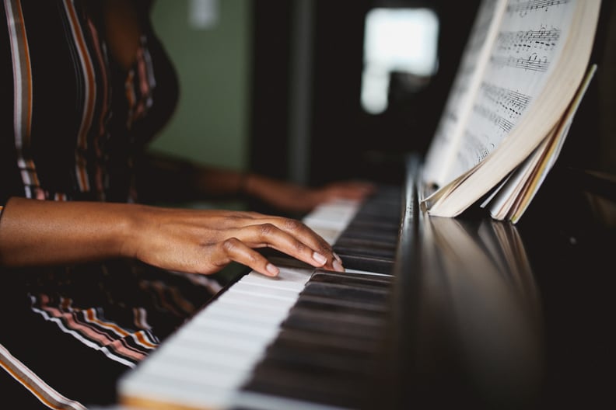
What is the real-world size of the black piano key located at (308, 385) at its longest in centimeters?
8.5 cm
Say the depth of the black piano key located at (308, 385). Use centimeters.
60.9 cm
